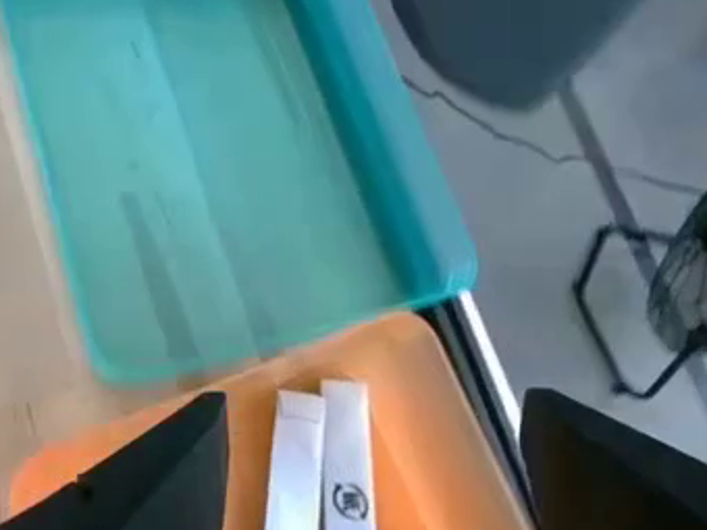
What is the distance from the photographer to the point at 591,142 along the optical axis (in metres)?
1.86

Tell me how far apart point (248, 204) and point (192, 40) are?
0.11 meters

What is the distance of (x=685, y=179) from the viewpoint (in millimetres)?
1975

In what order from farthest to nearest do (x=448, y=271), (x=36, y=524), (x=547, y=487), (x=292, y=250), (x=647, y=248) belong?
(x=647, y=248) → (x=292, y=250) → (x=448, y=271) → (x=547, y=487) → (x=36, y=524)

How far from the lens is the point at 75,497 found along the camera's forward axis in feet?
0.22

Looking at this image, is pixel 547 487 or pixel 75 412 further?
pixel 75 412

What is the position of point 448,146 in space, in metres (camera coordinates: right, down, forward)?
(0.221, -0.278, 1.620)

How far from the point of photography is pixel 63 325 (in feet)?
1.00

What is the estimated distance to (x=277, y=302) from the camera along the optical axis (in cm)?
35.5

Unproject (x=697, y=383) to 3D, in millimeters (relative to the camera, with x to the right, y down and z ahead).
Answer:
(846, 293, 1678)

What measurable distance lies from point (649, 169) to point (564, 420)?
2.01 m

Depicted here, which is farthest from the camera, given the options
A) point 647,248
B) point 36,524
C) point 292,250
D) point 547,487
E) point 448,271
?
point 647,248

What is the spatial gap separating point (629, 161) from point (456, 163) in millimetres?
586

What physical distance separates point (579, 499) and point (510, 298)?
4.861ft

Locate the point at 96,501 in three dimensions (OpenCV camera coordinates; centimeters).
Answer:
(-2.6, 2.4, 6.6)

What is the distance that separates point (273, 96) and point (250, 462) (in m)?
0.21

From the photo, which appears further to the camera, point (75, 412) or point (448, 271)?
point (448, 271)

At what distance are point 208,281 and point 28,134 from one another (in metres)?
0.12

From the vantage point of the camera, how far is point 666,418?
1592 millimetres

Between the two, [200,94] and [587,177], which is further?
[587,177]

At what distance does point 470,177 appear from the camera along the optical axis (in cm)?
161.7

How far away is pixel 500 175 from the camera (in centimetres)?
166.1

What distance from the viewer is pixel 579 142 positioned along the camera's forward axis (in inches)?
72.13
